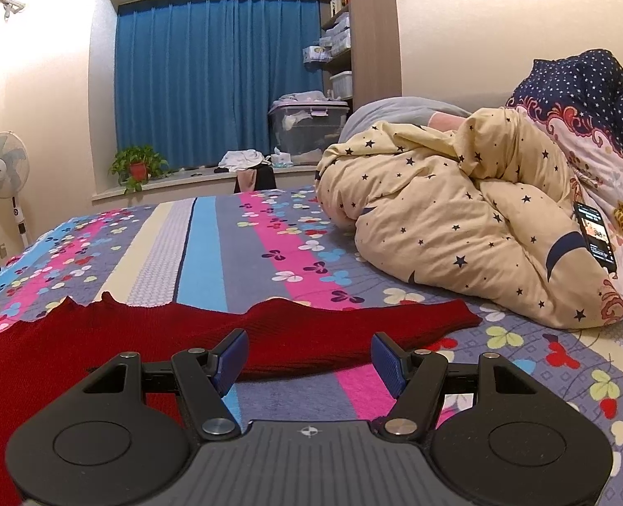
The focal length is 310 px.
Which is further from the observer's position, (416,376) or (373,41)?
(373,41)

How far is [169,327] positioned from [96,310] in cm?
17.5

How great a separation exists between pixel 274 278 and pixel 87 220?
1.198 metres

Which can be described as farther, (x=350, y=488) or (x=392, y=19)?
(x=392, y=19)

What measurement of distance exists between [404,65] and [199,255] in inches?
81.68

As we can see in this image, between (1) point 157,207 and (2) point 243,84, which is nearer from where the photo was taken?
(1) point 157,207

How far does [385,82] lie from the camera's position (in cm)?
200.9

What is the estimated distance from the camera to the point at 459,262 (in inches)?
20.18

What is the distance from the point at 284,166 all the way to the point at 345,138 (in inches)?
45.31

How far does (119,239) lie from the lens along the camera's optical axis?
931 mm

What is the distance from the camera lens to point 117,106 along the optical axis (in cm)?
203.4

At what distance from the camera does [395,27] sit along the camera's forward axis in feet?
6.107

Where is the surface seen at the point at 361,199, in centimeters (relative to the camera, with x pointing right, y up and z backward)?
(11.1, 12.0, -67.7)

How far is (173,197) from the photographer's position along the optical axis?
1.903 m

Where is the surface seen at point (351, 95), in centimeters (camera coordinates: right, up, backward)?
(29.8, 117.5, -208.8)

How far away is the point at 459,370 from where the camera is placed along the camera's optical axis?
8.2 centimetres

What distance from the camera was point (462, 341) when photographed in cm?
42.1

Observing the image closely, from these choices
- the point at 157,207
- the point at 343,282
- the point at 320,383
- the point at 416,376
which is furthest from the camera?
the point at 157,207

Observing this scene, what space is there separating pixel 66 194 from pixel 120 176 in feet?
1.454

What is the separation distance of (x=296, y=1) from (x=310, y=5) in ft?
0.452

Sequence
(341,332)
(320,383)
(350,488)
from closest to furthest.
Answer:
(350,488) → (320,383) → (341,332)

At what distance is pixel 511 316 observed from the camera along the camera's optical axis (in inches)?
18.22

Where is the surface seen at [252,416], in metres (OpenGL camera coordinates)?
(-0.065, -0.179, -0.304)
